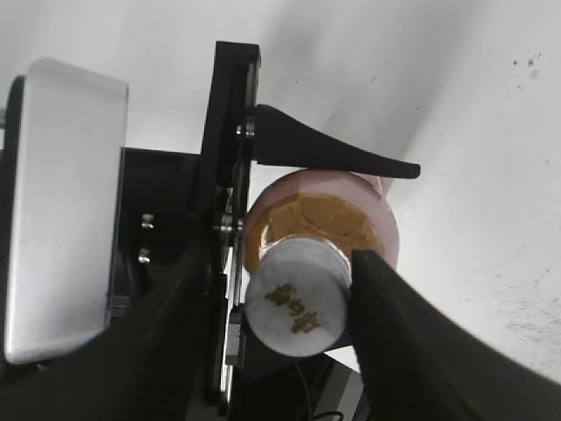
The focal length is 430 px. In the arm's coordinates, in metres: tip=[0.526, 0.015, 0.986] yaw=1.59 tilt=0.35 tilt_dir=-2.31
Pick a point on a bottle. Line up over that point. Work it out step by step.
Bottle: at (316, 215)
Spot straight below the gripper: (278, 284)
Offset right in the image: about 0.004 m
Offset up in the image: about 0.010 m
Image right, in the arm's axes = (cos(yaw), sin(yaw)) = (cos(1.59), sin(1.59)) = (-0.019, 1.000)
Image up, in the arm's axes = (-sin(yaw), cos(yaw)) = (-1.000, -0.019)
Move = offset right * image right + offset up * image up = 0.004 * (-0.019, 1.000) + 0.010 * (-1.000, -0.019) = (-0.010, 0.004) m
Target = tip + move = (0.526, 0.015) + (-0.010, 0.004) = (0.516, 0.019) m
Length of the move = sqrt((-0.010)^2 + 0.004^2) = 0.011 m
Already lined up (within 0.02 m)? 0.011 < 0.02, so yes
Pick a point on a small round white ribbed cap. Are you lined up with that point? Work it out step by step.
Small round white ribbed cap: at (296, 294)
Spot straight below the gripper: (278, 284)
Offset right in the image: about 0.006 m
Offset up in the image: about -0.001 m
Image right, in the arm's axes = (cos(yaw), sin(yaw)) = (cos(1.59), sin(1.59)) = (-0.019, 1.000)
Image up, in the arm's axes = (-sin(yaw), cos(yaw)) = (-1.000, -0.019)
Move = offset right * image right + offset up * image up = 0.006 * (-0.019, 1.000) + (-0.001) * (-1.000, -0.019) = (0.001, 0.006) m
Target = tip + move = (0.526, 0.015) + (0.001, 0.006) = (0.527, 0.021) m
Length of the move = sqrt(0.001^2 + 0.006^2) = 0.006 m
Lined up (within 0.02 m)? 0.006 < 0.02, so yes
